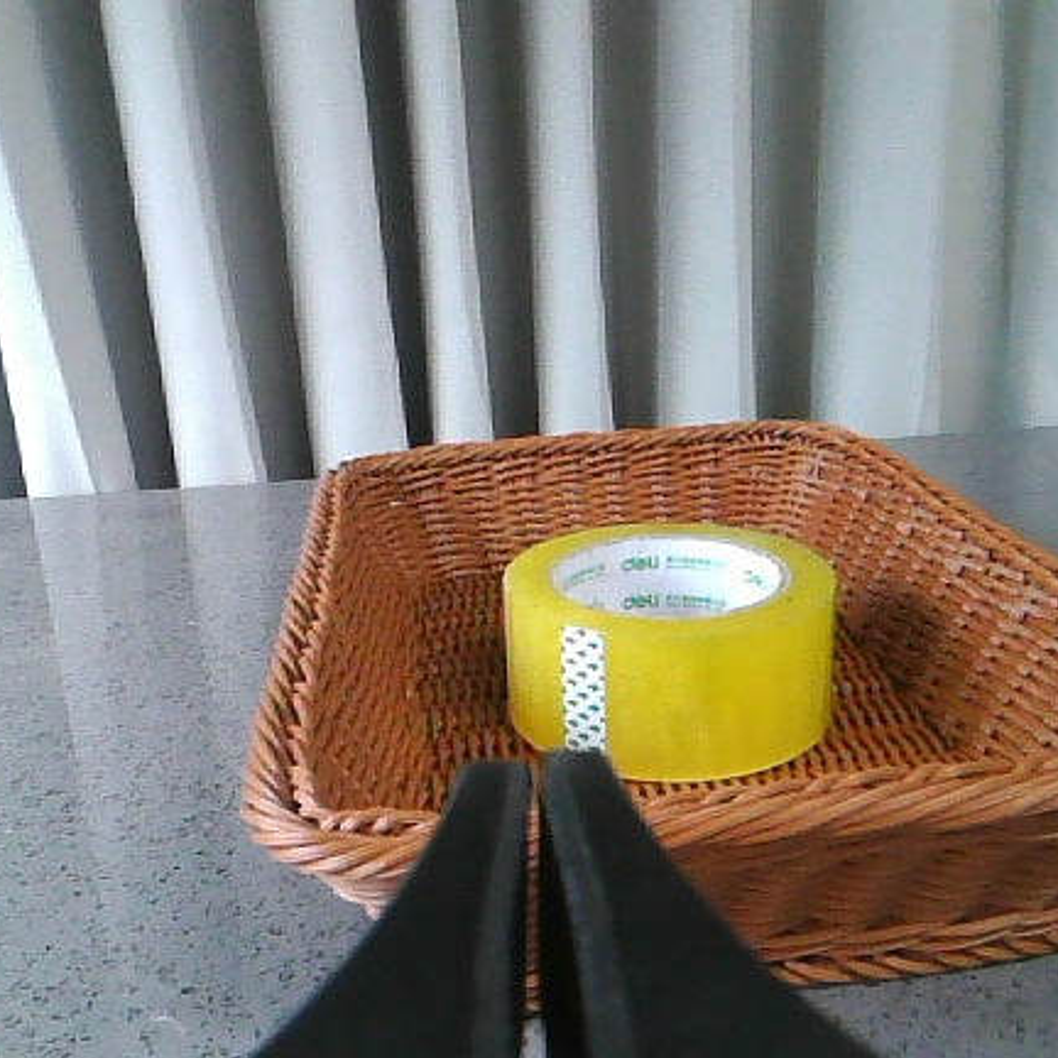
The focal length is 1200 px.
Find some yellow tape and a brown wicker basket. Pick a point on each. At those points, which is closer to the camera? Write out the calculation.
Yellow tape: at (669, 647), depth ≈ 34.9 cm
Brown wicker basket: at (383, 836), depth ≈ 24.2 cm
Depths: 24.2 < 34.9
Closer to the camera: brown wicker basket
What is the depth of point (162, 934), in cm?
32.2
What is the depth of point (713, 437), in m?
0.554
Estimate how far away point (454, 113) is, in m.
0.686
